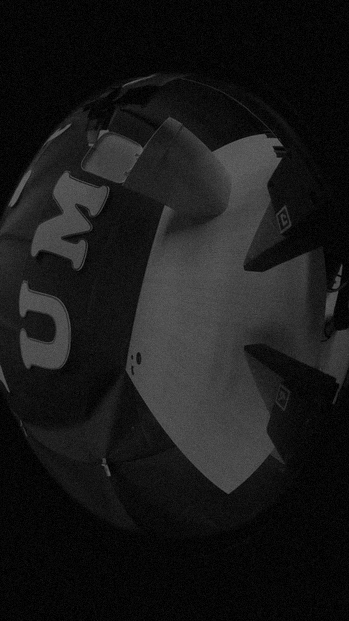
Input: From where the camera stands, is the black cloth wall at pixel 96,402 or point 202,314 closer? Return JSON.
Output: {"answer": "point 202,314"}
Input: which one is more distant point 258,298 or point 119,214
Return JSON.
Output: {"answer": "point 119,214"}
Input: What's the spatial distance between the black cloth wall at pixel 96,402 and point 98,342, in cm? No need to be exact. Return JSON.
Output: {"answer_cm": 31}
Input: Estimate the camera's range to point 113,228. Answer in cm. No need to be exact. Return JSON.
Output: {"answer_cm": 48}
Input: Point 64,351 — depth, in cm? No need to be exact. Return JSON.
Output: {"answer_cm": 42}
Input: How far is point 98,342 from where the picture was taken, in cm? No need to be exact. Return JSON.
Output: {"answer_cm": 54}
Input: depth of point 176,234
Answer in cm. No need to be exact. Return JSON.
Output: {"answer_cm": 54}
